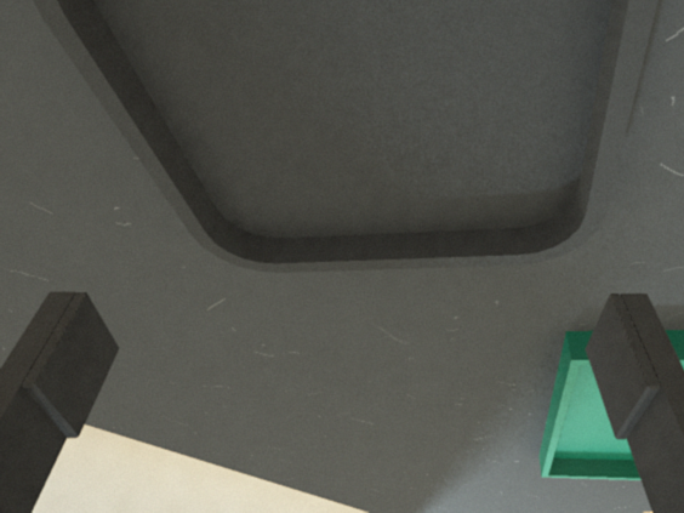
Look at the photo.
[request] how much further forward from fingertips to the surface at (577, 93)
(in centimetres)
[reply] 7.6 centimetres
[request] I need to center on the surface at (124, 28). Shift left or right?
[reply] Left
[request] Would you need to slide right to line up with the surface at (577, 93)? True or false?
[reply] True
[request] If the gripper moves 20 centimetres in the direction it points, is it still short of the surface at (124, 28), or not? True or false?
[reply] False
